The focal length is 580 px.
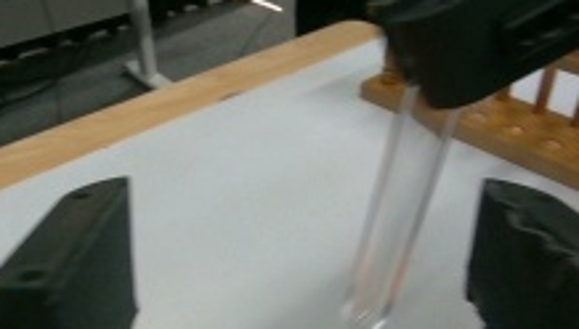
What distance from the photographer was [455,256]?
352 millimetres

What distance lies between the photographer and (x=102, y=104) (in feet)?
6.093

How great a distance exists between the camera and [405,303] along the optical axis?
31.9 cm

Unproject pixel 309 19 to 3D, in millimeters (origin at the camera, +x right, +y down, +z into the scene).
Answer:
(53, -404, 1655)

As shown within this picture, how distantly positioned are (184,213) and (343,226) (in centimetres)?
10.7

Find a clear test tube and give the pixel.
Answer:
(397, 210)

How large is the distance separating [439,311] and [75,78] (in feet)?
6.343

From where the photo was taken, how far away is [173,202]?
39.5 centimetres

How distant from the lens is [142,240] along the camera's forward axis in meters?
0.363

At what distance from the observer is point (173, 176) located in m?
0.421

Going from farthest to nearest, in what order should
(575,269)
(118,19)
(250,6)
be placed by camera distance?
(250,6), (118,19), (575,269)

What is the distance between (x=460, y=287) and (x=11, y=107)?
72.09 inches

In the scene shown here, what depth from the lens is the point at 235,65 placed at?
0.634m

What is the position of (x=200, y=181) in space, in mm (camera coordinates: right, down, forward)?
(-65, 13, 417)

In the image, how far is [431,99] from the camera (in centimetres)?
13.2

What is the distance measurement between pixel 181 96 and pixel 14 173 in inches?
7.12

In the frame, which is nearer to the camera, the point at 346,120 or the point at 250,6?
the point at 346,120

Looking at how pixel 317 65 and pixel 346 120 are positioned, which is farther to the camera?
pixel 317 65
